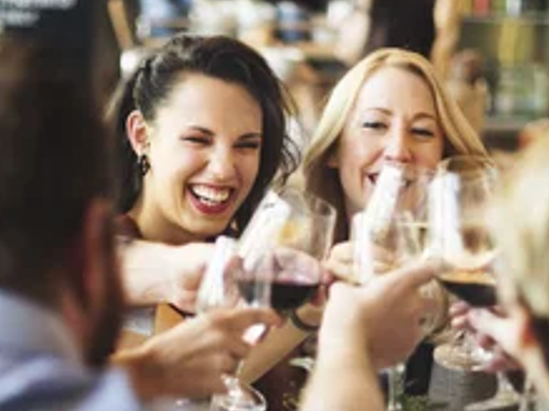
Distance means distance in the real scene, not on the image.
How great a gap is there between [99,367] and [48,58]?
0.25 metres

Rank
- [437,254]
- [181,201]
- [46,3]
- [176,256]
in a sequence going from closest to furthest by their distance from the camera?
[437,254], [176,256], [181,201], [46,3]

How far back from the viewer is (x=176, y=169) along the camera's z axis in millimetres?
2504

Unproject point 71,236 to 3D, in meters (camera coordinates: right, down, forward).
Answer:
(-0.15, 0.02, 1.12)

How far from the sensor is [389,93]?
2.77 metres

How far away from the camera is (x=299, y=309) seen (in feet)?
6.06

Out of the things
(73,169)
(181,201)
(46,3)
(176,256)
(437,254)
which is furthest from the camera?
(46,3)

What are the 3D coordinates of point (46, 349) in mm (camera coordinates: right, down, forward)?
(-161, 102, 1089)

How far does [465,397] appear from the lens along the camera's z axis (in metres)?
2.10

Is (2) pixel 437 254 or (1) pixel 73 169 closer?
(1) pixel 73 169

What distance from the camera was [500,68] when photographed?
6.65 metres

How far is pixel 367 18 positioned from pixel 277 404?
6.44 ft

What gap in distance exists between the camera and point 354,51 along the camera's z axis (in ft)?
14.3

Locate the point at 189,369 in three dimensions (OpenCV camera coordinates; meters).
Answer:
(-0.09, 0.17, 1.58)

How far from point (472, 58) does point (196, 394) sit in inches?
166

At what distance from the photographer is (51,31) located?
5.82m

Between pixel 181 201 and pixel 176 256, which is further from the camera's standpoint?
pixel 181 201

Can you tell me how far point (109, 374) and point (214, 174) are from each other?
141 centimetres

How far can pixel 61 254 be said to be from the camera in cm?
111

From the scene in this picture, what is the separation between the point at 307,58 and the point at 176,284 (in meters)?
4.02

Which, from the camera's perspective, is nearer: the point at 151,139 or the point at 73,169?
the point at 73,169

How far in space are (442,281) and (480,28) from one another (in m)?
5.13

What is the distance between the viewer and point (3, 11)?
5.78 metres
